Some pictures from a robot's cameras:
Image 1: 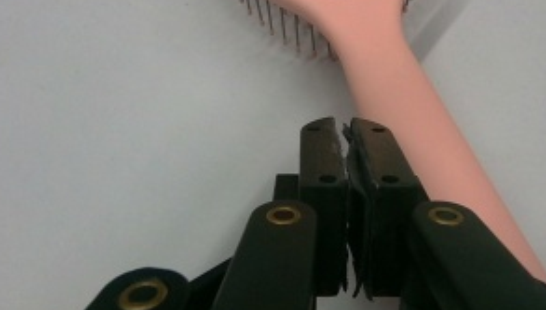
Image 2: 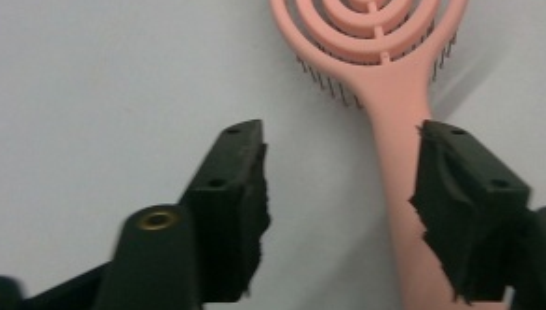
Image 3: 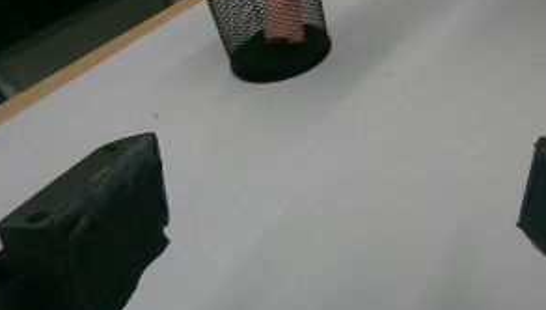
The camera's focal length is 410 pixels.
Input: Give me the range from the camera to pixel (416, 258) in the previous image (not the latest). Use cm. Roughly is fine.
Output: 11 cm
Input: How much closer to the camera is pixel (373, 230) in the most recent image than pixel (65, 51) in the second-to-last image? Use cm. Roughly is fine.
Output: 3 cm
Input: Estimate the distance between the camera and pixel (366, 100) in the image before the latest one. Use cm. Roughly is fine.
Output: 14 cm
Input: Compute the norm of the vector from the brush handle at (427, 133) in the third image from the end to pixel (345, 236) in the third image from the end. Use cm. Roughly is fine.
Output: 3 cm
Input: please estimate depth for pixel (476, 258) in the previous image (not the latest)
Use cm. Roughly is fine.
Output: 7 cm
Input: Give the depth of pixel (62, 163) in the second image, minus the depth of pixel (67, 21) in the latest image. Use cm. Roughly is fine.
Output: -145 cm
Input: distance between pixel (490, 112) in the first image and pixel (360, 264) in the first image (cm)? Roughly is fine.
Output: 8 cm
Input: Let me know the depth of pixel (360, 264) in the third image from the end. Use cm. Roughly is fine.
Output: 8 cm
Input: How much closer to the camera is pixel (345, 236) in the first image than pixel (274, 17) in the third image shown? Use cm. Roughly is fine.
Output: 21 cm
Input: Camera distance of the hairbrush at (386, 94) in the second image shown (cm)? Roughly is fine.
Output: 14 cm
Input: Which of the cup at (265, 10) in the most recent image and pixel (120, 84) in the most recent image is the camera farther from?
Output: pixel (120, 84) in the most recent image
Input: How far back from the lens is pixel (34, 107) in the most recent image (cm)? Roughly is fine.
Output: 39 cm
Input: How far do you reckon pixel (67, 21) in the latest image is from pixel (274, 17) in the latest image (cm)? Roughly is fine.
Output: 161 cm
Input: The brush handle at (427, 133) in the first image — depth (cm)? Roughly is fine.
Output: 10 cm
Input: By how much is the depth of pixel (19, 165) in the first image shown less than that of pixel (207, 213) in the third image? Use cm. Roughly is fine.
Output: 7 cm
